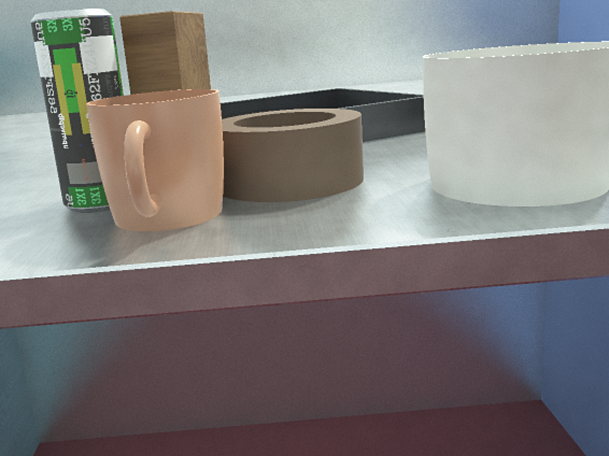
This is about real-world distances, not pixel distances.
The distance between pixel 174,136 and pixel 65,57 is 10 cm.
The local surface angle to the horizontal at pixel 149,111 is 90°.
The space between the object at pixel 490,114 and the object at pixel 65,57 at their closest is 20 cm.
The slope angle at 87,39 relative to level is 90°.
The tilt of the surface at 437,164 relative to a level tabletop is 84°.
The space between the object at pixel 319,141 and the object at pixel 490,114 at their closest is 5 cm.
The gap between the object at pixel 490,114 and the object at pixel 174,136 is 13 cm.
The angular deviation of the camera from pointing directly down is 72°.
